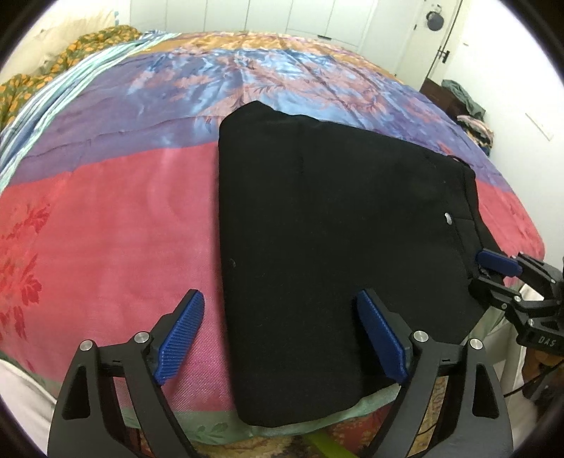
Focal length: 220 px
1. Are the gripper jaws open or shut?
open
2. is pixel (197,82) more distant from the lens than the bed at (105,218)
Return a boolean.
True
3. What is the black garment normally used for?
wearing on the legs
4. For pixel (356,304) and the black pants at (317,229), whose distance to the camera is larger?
The black pants at (317,229)
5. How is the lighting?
bright
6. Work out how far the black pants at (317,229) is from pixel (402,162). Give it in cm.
Approximately 11.3 cm
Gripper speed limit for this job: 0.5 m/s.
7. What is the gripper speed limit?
0.5 m/s
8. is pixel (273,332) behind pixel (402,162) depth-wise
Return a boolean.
False
